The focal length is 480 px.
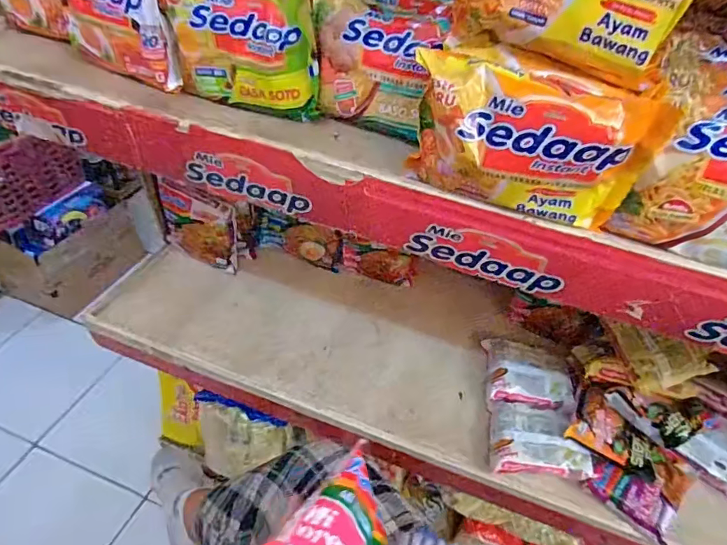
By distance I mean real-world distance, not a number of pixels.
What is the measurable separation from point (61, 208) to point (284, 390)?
960mm

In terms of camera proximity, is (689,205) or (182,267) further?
(182,267)

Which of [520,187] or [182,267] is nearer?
[520,187]

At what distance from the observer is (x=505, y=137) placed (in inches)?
11.41

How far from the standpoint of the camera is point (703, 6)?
0.407 metres

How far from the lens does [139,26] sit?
42.3 centimetres

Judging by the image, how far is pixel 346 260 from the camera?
85.0 centimetres

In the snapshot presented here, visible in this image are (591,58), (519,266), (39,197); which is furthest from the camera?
(39,197)

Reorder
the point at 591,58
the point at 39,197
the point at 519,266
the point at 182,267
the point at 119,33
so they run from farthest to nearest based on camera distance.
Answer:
1. the point at 39,197
2. the point at 182,267
3. the point at 119,33
4. the point at 519,266
5. the point at 591,58

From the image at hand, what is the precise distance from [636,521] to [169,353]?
0.655 metres

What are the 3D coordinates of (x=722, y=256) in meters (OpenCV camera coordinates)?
(0.244, -0.011, 0.307)

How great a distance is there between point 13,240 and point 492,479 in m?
1.268

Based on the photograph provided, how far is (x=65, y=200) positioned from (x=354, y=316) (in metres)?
0.949

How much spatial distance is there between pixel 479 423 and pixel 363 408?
0.164 metres

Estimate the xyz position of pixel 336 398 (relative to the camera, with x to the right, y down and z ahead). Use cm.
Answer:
(-3.6, 17.8, 68.6)

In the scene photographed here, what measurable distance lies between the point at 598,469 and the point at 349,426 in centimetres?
32.3

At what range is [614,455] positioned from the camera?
0.572 meters

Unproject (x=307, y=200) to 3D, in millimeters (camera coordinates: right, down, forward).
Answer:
(-45, -59, 404)

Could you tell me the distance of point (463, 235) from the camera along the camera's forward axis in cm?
36.1

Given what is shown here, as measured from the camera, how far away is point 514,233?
342mm

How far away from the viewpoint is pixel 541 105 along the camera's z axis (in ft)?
0.892

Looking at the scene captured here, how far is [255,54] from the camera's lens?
0.399 meters

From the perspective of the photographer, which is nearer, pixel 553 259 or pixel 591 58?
pixel 591 58
